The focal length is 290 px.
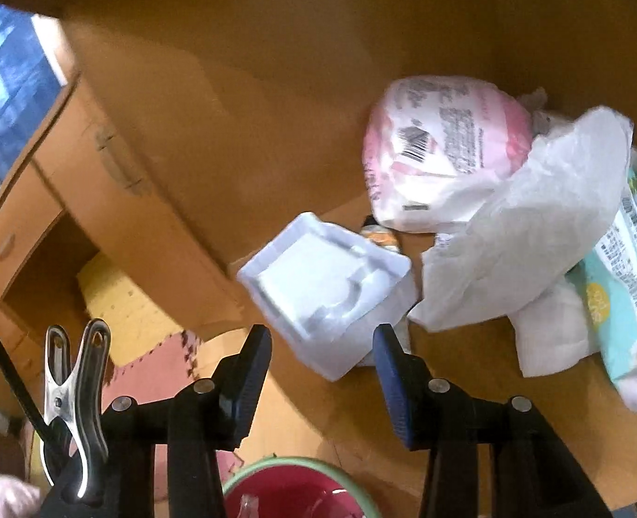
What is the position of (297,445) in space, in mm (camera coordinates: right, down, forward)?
(-51, 421, 553)

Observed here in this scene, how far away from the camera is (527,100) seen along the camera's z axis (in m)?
0.188

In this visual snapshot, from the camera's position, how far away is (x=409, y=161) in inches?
6.64

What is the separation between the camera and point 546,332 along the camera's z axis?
99mm

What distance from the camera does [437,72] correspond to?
0.714ft

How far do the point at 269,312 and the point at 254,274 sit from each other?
4.3 centimetres

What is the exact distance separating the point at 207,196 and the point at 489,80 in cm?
32.0

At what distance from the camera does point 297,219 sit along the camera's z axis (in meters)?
0.219

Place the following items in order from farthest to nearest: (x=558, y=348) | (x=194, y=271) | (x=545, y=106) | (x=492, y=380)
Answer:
(x=194, y=271)
(x=545, y=106)
(x=492, y=380)
(x=558, y=348)

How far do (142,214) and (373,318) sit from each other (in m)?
0.531

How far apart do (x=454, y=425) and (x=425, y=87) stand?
0.215 meters

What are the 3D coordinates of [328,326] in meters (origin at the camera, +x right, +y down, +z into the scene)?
(0.005, 0.034, 0.140)

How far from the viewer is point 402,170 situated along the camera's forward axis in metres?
0.171

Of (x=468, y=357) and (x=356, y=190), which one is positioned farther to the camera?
(x=356, y=190)

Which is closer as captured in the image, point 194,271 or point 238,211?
point 238,211

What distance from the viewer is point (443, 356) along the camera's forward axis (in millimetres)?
137

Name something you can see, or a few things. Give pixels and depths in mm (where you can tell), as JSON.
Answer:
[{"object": "bin", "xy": [305, 500], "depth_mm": 421}, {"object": "wooden desk", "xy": [486, 364], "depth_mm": 123}, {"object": "small orange bottle", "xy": [380, 236]}, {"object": "teal wipes pack", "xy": [636, 285]}, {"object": "white moulded plastic tray", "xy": [324, 285], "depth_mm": 160}, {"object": "crumpled white paper bag", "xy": [524, 234]}]

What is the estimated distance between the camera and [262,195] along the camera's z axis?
25.3cm
